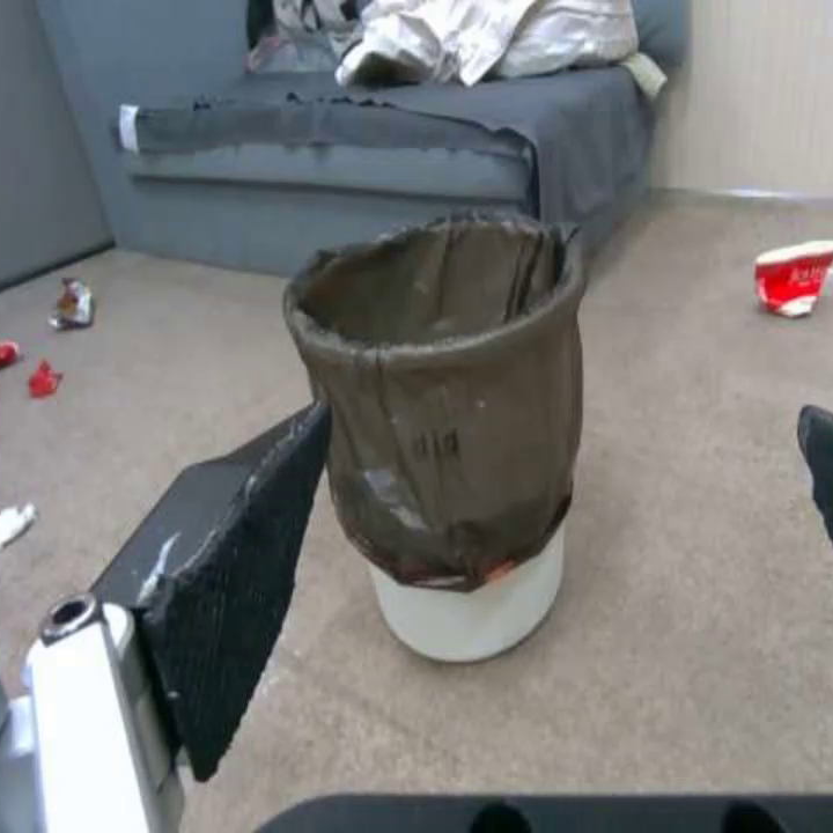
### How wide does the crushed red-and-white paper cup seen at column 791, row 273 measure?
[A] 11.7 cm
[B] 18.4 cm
A

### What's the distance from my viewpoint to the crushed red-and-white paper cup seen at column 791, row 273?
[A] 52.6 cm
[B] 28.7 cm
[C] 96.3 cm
C

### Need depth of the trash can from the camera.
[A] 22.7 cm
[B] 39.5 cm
B

